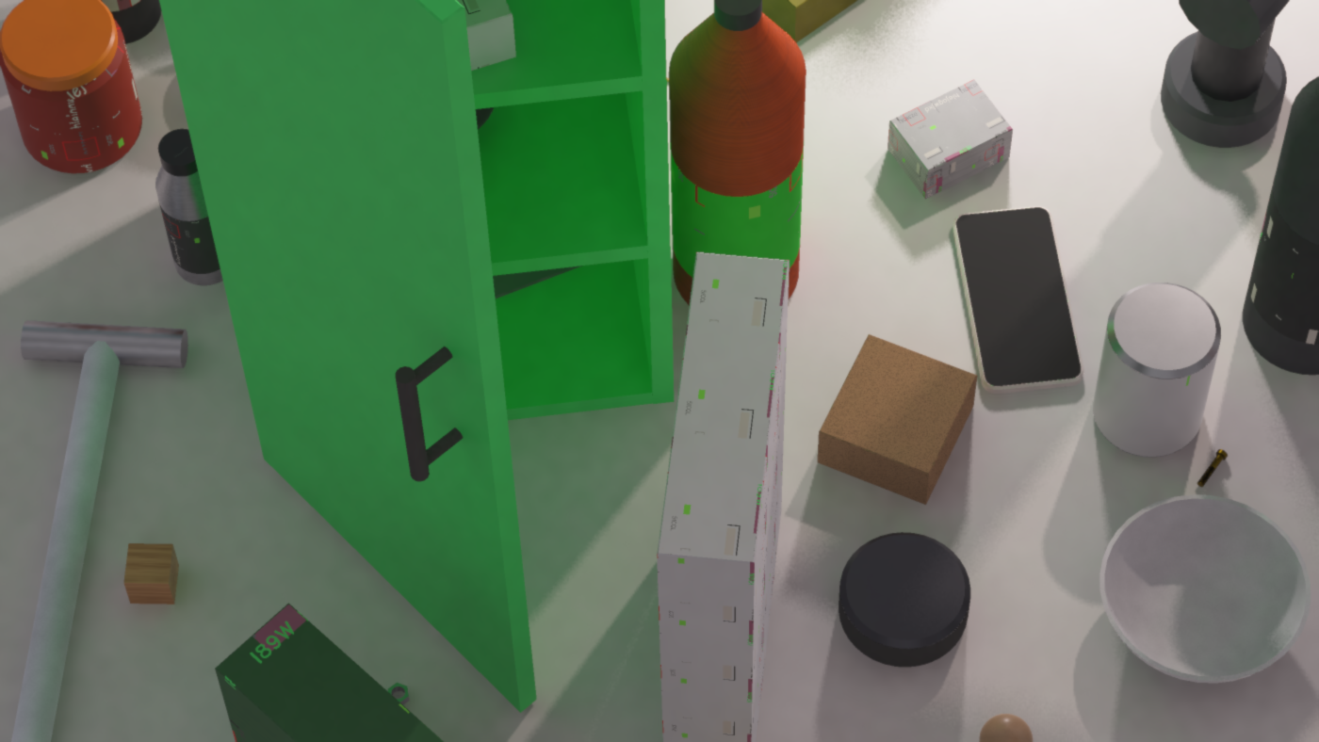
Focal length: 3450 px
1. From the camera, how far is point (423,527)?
Roughly 2.13 meters.
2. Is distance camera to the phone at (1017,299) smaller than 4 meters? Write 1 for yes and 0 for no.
1
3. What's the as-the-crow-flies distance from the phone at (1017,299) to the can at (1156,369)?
Around 0.17 meters, point to point.
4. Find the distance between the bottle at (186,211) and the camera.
2.32 meters.
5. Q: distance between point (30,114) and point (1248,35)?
The distance is about 0.84 meters.
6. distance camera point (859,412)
2.29 meters or so.
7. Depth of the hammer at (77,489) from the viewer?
Around 2.29 meters.
